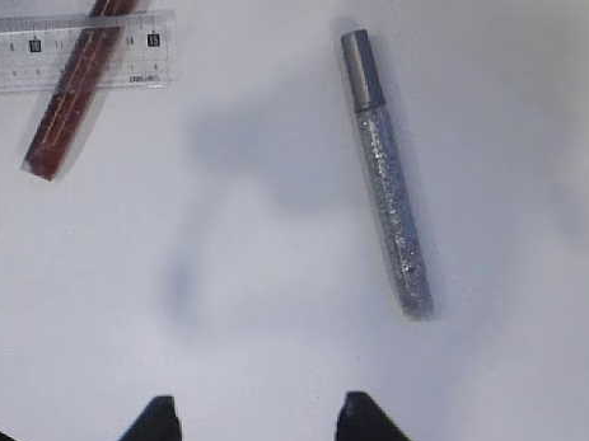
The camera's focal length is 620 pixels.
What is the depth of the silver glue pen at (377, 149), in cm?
27.1
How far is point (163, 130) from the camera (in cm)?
28.3
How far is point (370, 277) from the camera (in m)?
0.291
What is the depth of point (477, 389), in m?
0.298
